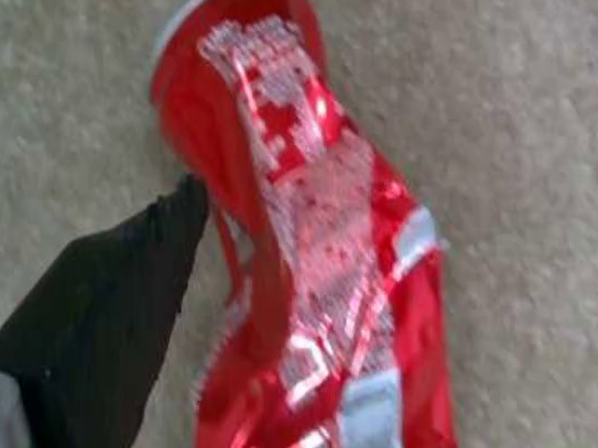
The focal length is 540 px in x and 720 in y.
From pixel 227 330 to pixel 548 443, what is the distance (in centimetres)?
11.2

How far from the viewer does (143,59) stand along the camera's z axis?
192mm

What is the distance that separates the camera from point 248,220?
0.14 m

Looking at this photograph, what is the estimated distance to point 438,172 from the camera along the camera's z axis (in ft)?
0.62

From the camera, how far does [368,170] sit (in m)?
0.14

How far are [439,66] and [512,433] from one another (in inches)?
4.08

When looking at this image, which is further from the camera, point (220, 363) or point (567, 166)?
point (567, 166)

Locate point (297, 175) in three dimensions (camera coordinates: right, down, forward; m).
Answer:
(0.001, -0.009, 0.129)

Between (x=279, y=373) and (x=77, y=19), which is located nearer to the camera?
(x=279, y=373)

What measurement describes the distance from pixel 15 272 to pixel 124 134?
45mm

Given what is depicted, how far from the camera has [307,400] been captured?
0.13 m

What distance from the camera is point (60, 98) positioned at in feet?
0.62

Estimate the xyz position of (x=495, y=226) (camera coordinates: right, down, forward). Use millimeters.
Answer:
(72, 0, 186)

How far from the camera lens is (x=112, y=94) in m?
0.19

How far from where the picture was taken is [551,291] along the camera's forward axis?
182mm

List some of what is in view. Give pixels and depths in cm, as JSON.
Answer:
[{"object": "crushed red can", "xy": [306, 266], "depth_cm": 12.9}]

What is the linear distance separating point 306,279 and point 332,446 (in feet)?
0.10
